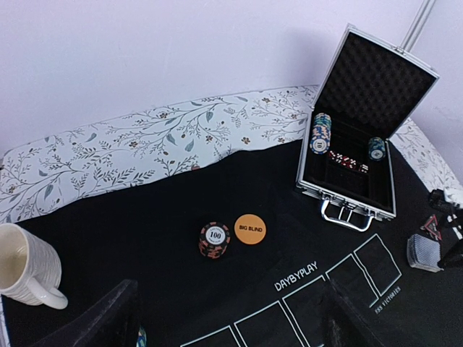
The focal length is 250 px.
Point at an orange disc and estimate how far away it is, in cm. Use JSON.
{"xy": [249, 225], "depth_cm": 36.8}
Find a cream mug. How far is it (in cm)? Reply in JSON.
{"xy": [30, 262], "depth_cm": 21.1}
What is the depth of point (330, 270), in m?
0.339
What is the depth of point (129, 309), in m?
0.081
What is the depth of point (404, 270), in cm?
35.0
